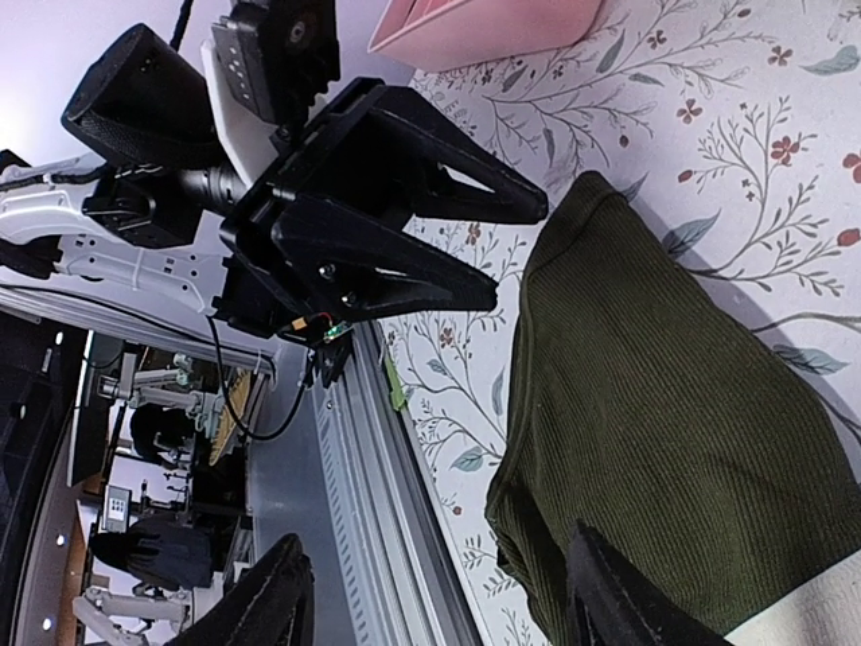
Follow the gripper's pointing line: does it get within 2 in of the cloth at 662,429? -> no
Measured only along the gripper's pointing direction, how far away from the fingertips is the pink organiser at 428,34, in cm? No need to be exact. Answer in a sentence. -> The gripper's remaining advance to be level with the pink organiser at 428,34 is 35 cm.
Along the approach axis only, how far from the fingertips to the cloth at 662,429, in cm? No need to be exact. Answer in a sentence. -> Along the tool axis, the cloth at 662,429 sits beyond the tool tip by 6 cm.
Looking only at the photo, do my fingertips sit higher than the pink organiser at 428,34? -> No.
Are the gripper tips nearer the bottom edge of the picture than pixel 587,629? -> No.
